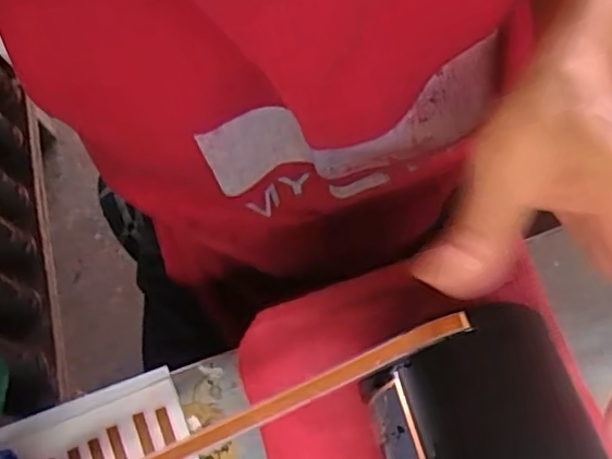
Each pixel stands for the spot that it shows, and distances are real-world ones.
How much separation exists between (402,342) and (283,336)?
0.283 feet

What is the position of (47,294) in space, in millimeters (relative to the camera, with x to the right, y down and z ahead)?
(-378, 96, 936)

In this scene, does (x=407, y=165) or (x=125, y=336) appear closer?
(x=407, y=165)

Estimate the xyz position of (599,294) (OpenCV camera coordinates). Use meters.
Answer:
(0.163, 0.036, 0.347)

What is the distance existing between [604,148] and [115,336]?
939 mm

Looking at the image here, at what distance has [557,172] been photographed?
0.694ft

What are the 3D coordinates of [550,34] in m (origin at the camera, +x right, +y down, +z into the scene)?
(0.095, -0.075, 0.249)

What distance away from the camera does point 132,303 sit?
3.504 feet

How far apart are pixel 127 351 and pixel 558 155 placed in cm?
92.6

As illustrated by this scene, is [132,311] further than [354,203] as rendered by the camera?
Yes

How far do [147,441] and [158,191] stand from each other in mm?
138

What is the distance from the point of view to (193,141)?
31.3 cm

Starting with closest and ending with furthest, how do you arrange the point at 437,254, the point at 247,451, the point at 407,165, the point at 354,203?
the point at 437,254, the point at 247,451, the point at 407,165, the point at 354,203

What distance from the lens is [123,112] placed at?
29.6 centimetres

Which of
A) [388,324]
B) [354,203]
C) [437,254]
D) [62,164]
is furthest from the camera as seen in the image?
[62,164]

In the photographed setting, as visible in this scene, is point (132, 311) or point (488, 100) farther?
point (132, 311)

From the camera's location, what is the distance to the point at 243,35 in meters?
0.285

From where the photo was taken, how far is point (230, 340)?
0.471 m

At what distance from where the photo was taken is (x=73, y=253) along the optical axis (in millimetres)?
1055

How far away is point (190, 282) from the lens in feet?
1.590

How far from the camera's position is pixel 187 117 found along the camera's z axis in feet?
0.987

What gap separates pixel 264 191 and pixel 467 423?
7.89 inches

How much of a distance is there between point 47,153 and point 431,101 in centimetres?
98.8
